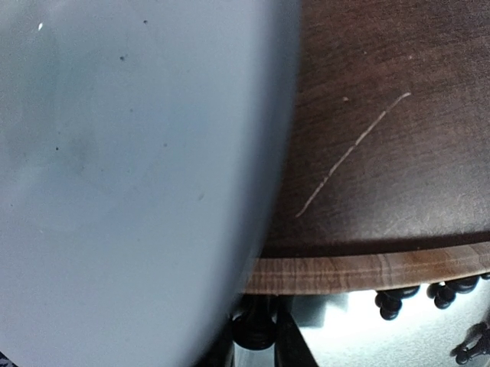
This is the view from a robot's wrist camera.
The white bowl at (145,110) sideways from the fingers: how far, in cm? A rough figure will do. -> 3 cm to the left.
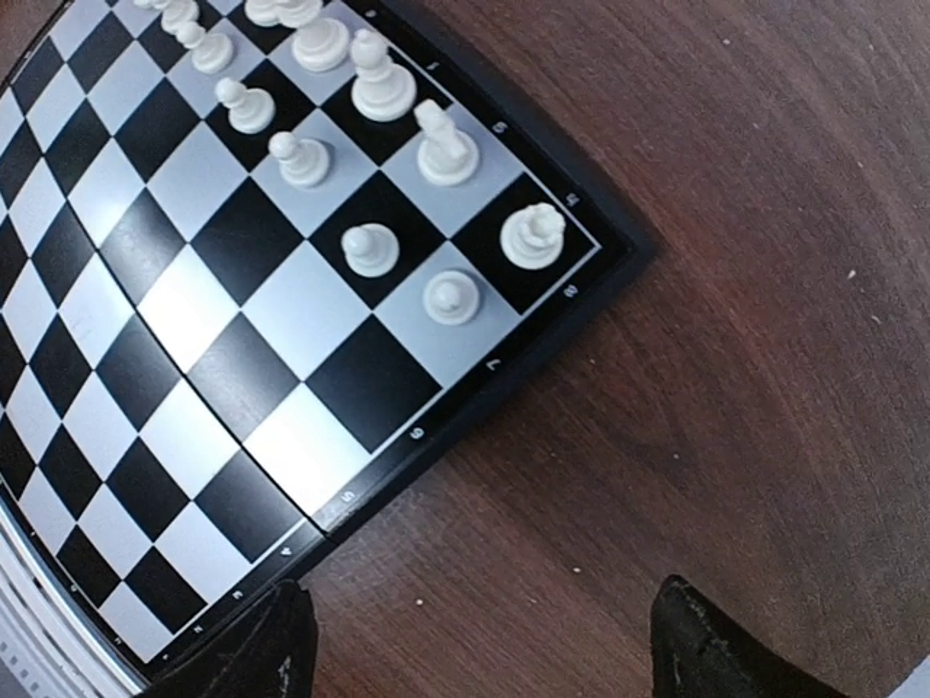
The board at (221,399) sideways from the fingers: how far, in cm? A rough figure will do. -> 9 cm to the left.
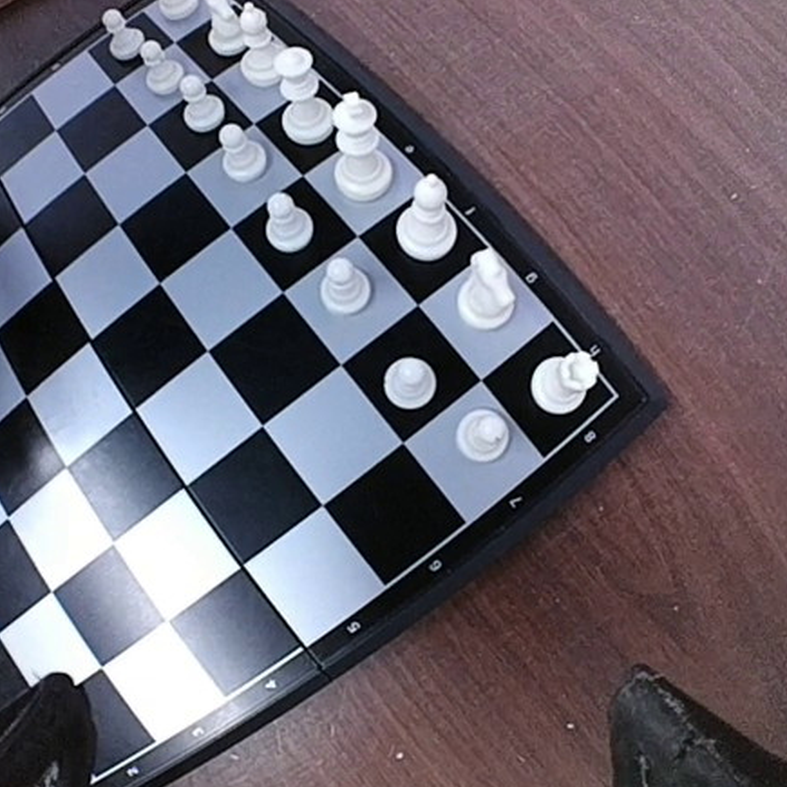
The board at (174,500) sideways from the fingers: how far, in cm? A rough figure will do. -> 6 cm to the left.
